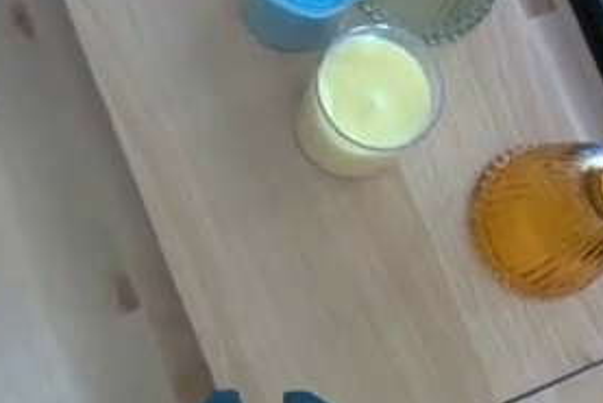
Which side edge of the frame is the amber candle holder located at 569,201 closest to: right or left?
Right.
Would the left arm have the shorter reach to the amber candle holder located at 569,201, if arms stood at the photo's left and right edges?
No.
